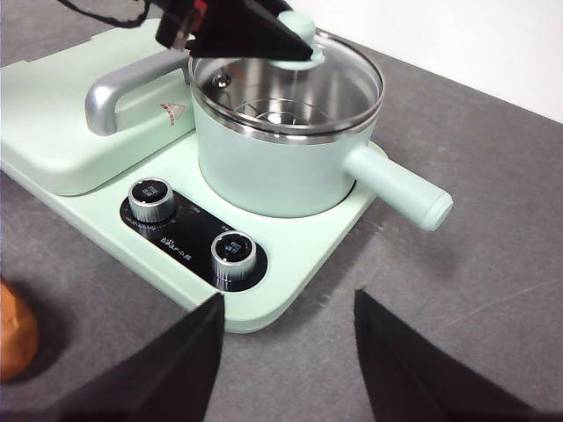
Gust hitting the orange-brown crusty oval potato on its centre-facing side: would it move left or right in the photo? Left
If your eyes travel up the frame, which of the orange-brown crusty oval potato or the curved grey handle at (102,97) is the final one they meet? The curved grey handle
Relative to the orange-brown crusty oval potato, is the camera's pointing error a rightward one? Yes
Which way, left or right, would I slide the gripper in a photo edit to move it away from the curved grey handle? Right
